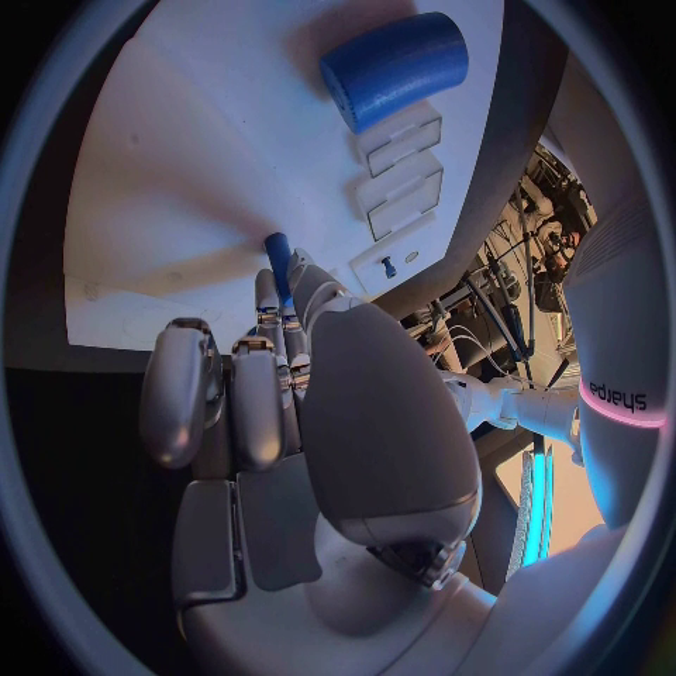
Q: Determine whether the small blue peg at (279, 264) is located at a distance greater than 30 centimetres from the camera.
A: no
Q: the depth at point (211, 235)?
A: 10.5 centimetres
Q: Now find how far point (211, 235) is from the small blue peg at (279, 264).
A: 5.0 centimetres
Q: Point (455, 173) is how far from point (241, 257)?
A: 20.7 centimetres
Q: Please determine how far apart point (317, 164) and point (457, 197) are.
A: 17.7 centimetres
